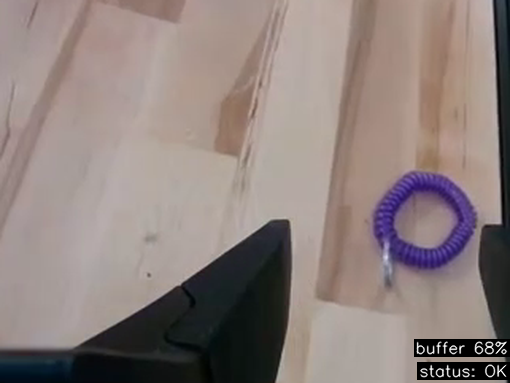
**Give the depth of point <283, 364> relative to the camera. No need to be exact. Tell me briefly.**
The camera's distance to point <283, 364> comes out to 21 centimeters.

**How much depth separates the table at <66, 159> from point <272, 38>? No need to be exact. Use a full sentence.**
The range offset of point <272, 38> beyond the table at <66, 159> is 4 centimeters.

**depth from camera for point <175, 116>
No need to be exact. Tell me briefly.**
The depth of point <175, 116> is 24 centimeters.

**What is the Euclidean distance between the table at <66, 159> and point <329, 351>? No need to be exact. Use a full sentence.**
The distance separating the table at <66, 159> and point <329, 351> is roughly 13 centimeters.

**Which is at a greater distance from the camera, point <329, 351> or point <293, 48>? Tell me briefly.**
For point <329, 351> versus point <293, 48>, the deeper object is point <293, 48>.

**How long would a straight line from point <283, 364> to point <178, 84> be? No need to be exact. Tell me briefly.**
The distance of point <283, 364> from point <178, 84> is about 13 centimeters.

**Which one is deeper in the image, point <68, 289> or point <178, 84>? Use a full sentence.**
Given point <178, 84> and point <68, 289>, the farther one from the lens is point <178, 84>.

